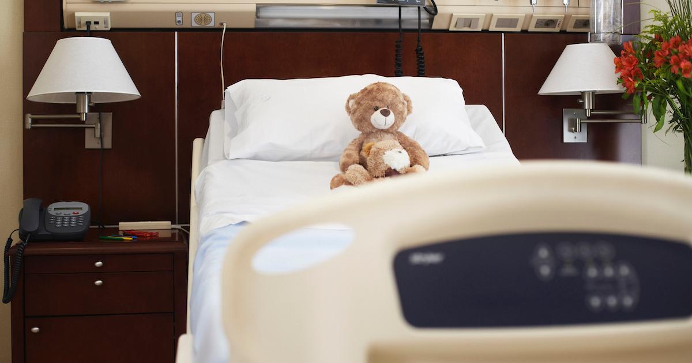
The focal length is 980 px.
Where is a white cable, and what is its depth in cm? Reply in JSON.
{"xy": [222, 68], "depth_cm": 303.1}
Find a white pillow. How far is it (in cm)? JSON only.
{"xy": [328, 120], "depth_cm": 269.7}
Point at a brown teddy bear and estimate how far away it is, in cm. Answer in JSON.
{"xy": [378, 126], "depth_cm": 251.5}
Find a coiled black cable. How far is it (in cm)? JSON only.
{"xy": [398, 49], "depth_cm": 302.8}
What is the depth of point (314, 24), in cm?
307.7
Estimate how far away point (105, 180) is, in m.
2.995
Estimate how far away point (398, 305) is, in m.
1.391
